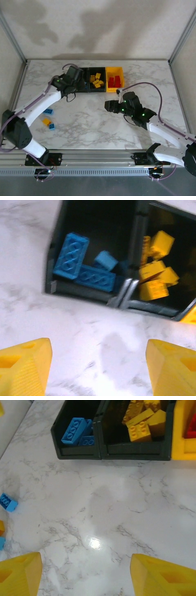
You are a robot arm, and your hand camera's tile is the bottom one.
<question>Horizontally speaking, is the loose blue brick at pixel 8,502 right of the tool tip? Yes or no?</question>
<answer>no</answer>
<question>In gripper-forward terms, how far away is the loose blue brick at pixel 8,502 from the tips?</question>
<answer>0.311 metres more.</answer>
